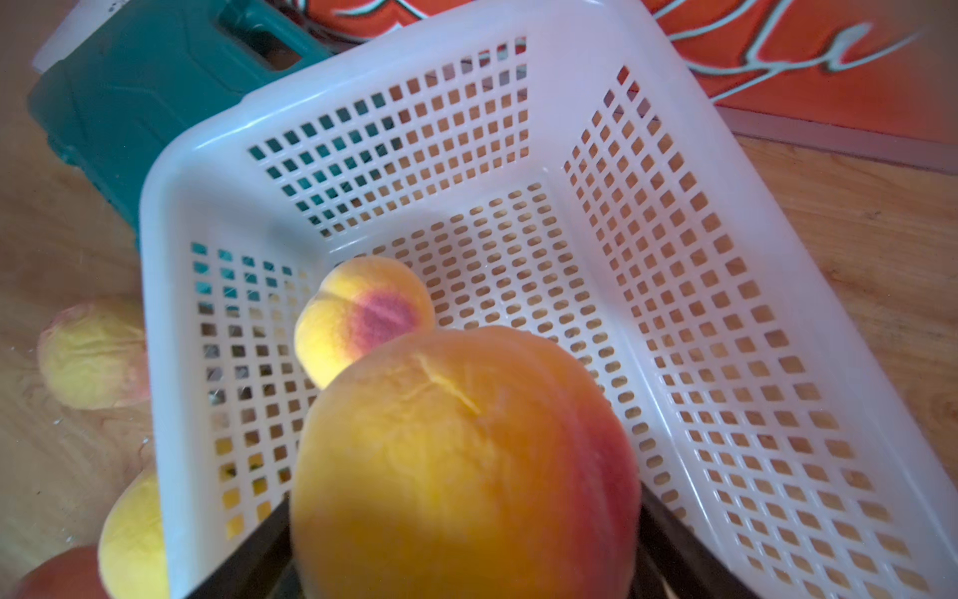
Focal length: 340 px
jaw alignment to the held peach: 0.2 cm left, then 3.2 cm up
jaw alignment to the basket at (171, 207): 15.9 cm left, then 4.8 cm up
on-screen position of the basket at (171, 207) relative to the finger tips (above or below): above
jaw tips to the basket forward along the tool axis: 11.2 cm
